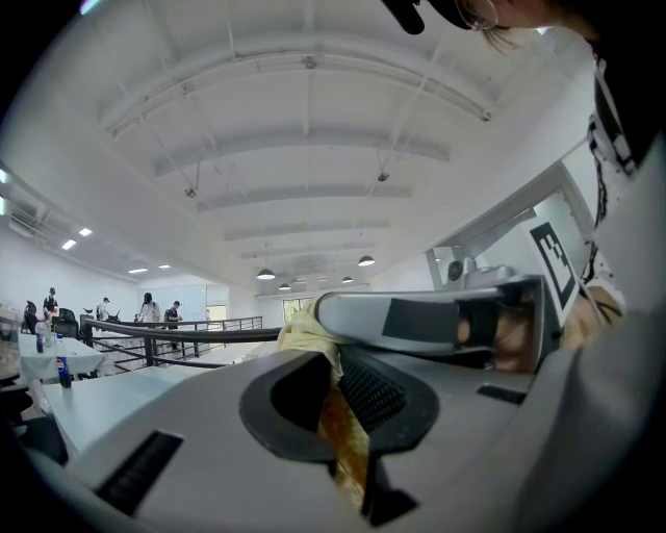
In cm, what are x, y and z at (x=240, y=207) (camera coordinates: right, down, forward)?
(-216.5, -138.9, 337.2)

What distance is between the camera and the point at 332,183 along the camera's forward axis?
3291 mm

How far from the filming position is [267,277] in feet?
13.914

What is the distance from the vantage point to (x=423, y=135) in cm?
201.4

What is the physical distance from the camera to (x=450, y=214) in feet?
8.866

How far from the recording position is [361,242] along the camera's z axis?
5846 mm

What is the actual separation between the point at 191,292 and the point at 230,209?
3629mm

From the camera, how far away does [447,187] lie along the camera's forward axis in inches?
101.15

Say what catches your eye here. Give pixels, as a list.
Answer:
- cloth (340, 431)

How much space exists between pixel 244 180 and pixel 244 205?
0.737 meters

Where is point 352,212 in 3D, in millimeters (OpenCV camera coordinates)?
(638, -1488, 4313)

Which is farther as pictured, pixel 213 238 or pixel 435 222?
pixel 213 238

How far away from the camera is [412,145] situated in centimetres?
219.6

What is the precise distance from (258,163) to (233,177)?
1.985 ft

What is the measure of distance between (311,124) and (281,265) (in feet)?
16.703

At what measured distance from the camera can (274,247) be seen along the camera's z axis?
5.297 meters

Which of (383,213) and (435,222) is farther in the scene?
(383,213)

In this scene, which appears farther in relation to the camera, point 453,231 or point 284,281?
point 284,281
